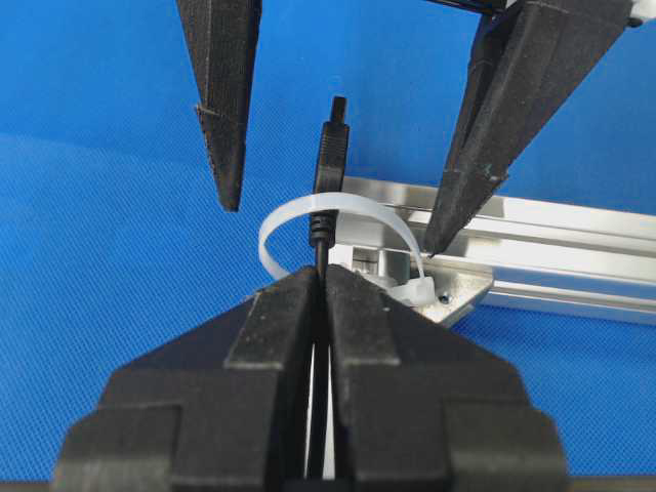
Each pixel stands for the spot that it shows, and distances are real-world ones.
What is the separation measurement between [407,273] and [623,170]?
0.423 feet

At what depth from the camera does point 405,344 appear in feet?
0.331

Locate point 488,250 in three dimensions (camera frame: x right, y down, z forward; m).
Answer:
(0.054, -0.002, 0.218)

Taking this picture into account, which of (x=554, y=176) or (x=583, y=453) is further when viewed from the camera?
(x=554, y=176)

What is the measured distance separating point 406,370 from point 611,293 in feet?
0.514

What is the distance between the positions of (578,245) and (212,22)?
5.70 inches

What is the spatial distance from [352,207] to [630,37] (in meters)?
0.247

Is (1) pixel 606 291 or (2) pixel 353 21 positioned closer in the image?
(1) pixel 606 291

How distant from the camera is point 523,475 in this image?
7.7 centimetres

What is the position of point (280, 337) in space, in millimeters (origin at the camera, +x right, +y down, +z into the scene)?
(-7, 13, 106)

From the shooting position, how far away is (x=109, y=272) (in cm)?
23.0

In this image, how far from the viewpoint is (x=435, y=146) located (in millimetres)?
276

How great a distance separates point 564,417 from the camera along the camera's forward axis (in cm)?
21.9

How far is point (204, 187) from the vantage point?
0.253m

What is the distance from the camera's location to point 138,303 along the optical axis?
225 mm

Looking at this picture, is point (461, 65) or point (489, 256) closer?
point (489, 256)

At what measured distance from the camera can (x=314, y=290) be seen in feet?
0.466

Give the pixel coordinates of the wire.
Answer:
[321,245]
